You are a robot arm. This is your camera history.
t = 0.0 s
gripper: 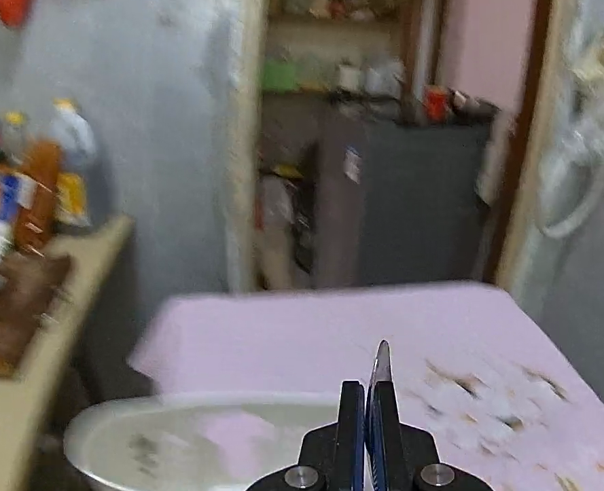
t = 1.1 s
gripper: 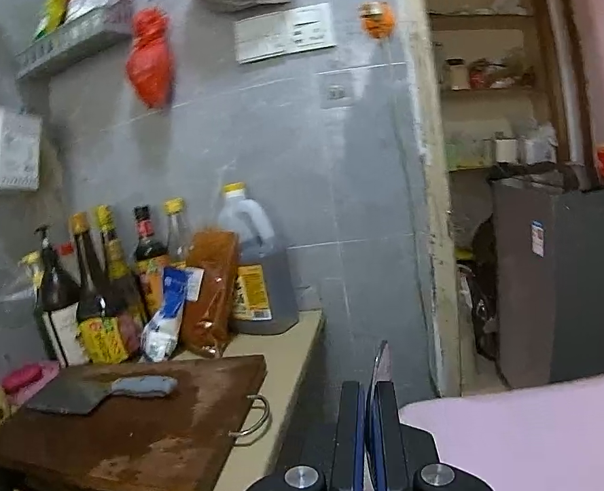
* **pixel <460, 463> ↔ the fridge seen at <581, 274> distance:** 94.4 cm.
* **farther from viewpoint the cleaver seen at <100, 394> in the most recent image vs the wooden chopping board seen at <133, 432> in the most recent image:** The cleaver.
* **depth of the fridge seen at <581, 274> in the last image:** 98.8 cm.
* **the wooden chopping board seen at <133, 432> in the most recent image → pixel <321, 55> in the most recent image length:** 62.6 cm.
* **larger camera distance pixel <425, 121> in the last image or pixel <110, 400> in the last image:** Pixel <425, 121> in the last image.
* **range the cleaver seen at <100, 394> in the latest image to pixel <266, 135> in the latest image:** 49.0 cm.
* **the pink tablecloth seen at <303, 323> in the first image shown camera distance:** 50.8 cm.
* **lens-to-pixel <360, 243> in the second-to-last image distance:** 132.9 cm.
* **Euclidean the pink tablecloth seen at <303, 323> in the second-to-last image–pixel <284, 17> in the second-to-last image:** 182.1 cm.
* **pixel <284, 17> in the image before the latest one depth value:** 185.5 cm.
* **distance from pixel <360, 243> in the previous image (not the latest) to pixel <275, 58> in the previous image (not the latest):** 111.5 cm.
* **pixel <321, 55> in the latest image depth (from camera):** 66.6 cm.
